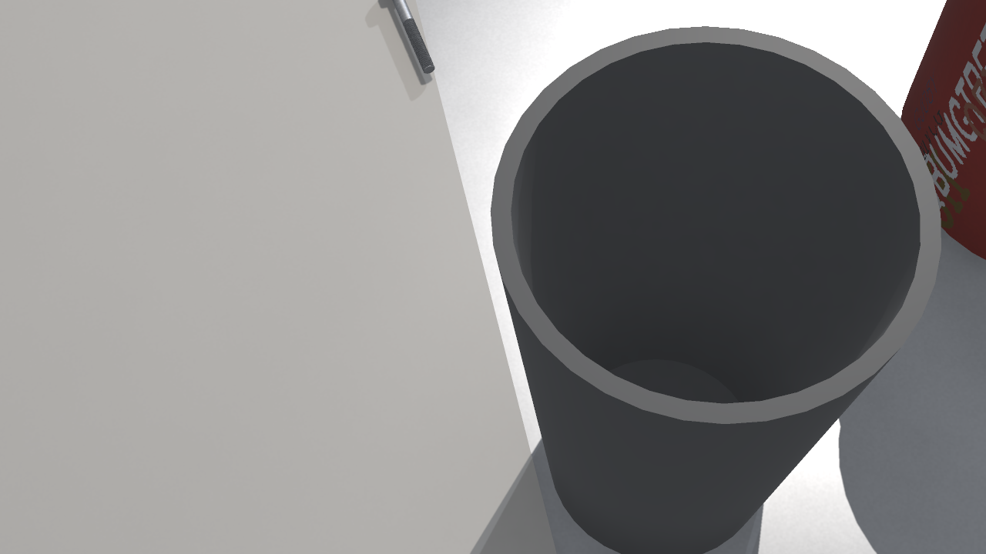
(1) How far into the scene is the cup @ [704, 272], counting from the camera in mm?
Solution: about 295 millimetres
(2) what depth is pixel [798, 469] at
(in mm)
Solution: about 321 millimetres
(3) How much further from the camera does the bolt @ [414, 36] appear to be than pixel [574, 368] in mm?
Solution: about 149 millimetres
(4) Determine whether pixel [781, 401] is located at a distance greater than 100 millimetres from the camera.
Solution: yep
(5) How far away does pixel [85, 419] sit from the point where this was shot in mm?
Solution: about 329 millimetres
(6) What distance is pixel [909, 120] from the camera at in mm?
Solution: about 339 millimetres
